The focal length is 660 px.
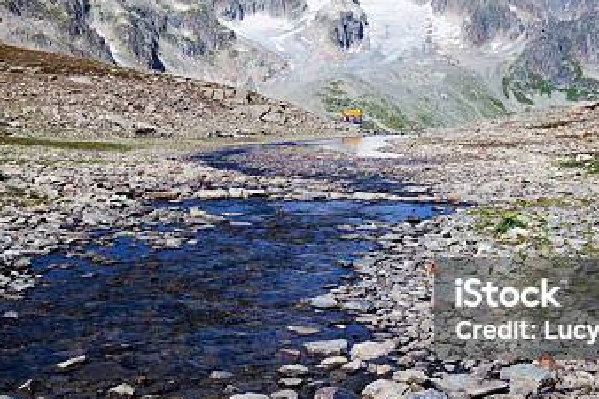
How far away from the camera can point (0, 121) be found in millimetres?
59344

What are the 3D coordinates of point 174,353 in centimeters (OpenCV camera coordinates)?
(-217, 269, 1177)

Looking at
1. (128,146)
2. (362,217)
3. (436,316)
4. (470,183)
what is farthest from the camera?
(128,146)

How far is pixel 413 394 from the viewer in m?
9.86

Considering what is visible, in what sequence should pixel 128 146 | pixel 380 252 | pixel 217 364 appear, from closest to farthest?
pixel 217 364 → pixel 380 252 → pixel 128 146

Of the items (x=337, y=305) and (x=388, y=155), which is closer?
(x=337, y=305)

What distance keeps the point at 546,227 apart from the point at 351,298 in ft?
27.0

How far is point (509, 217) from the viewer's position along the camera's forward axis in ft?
70.4

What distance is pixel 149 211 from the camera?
86.7 feet

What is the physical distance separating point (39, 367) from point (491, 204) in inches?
869

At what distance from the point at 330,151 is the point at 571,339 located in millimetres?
59430

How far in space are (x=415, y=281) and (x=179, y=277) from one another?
5963 millimetres

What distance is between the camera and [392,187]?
39.3 meters

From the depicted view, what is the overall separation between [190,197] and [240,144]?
146ft

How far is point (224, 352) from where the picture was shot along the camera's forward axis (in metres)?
11.9

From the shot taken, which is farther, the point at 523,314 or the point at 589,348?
the point at 523,314

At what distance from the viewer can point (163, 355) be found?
11.7m

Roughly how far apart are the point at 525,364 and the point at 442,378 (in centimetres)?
156

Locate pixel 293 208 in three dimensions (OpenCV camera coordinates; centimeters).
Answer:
(-25, 40, 2992)

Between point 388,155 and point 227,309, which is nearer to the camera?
point 227,309

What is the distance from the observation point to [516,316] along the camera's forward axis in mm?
13559

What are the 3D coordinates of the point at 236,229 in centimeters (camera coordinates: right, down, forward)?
(-224, 108, 2405)

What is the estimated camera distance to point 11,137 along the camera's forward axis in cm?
5477
